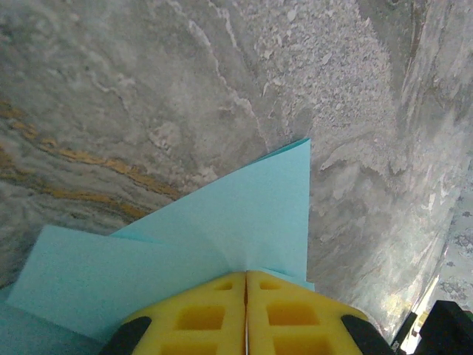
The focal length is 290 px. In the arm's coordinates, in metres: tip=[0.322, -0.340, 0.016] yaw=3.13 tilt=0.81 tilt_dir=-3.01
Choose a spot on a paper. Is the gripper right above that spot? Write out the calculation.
Paper: pixel (244, 214)
Going straight down, the gripper lands at: (240, 284)
Error right in the picture ~ 0.000 m
Error up in the picture ~ 0.026 m
Picture right, in the arm's axes = (cos(yaw), sin(yaw)) = (cos(3.13), sin(3.13)) = (-1.000, 0.012)
Picture up, in the arm's axes = (-sin(yaw), cos(yaw)) = (-0.012, -1.000)
Move = error right * picture right + error up * picture up = 0.000 * (-1.000, 0.012) + 0.026 * (-0.012, -1.000) = (0.000, -0.026) m
New position = tip + move = (0.322, -0.340) + (0.000, -0.026) = (0.322, -0.366) m
Length of the move = sqrt(0.000**2 + (-0.026)**2) = 0.026 m
Lined up (within 0.02 m)? 0.026 >= 0.02, so no
